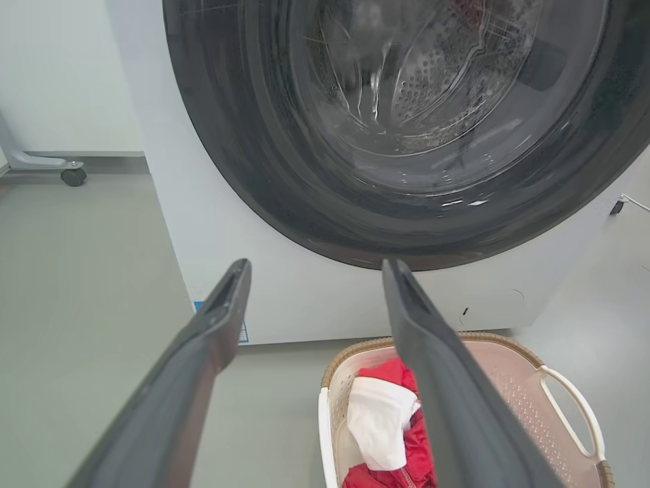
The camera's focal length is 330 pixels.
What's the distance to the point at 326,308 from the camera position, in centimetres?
53.1 centimetres
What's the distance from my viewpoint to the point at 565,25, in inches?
13.1 inches
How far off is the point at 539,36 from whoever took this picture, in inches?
13.6 inches
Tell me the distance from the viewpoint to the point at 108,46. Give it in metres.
0.868 metres
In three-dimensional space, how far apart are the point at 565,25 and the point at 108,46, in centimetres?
103.2 centimetres
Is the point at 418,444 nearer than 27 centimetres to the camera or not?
no
